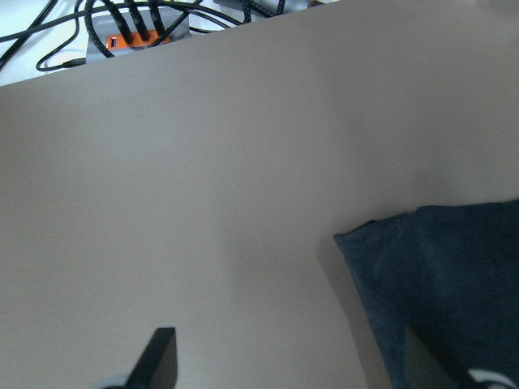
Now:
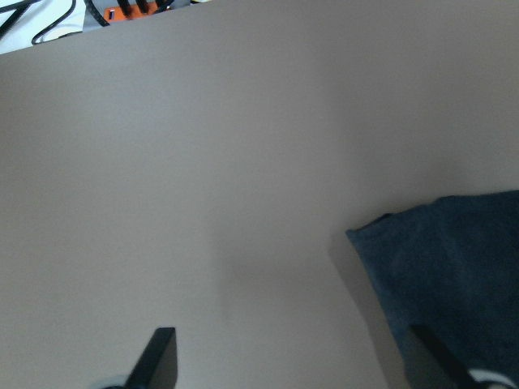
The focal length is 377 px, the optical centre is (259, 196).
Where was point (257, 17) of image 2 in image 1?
[253, 49]
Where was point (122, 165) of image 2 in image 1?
[125, 192]
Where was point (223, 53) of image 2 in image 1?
[221, 84]
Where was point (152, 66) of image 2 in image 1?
[154, 96]
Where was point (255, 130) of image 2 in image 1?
[252, 158]
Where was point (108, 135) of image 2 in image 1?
[111, 162]
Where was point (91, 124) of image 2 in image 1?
[95, 151]
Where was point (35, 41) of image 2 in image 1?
[39, 66]
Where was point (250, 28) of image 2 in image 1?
[247, 60]
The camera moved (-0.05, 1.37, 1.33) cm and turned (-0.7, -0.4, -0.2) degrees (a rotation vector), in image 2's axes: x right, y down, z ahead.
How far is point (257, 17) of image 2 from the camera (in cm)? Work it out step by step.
In image 1: (253, 49)
Lens distortion: small
Without the rotation = (253, 49) rotated by (0.7, 0.4, 0.2) degrees = (256, 44)
Parallax in y = 44 − 17 = 27 px
Pixels from centre = 44 − 196 = -152 px
Depth = (focal length × move down − pixels from centre × move ahead) / parallax = (377 × 1.37 − (-152) × 1.33) / 27 = (516.49 − (-202.16)) / 27 = 718.65 / 27 = 26.6 cm
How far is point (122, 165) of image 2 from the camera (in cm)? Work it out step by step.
In image 1: (125, 192)
Lens distortion: small
Without the rotation = (125, 192) rotated by (0.7, 0.4, 0.2) degrees = (128, 187)
Parallax in y = 187 − 165 = 22 px
Pixels from centre = 187 − 196 = -9 px
Depth = (focal length × move down − pixels from centre × move ahead) / parallax = (377 × 1.37 − (-9) × 1.33) / 22 = (516.49 − (-11.97)) / 22 = 528.46 / 22 = 24.0 cm
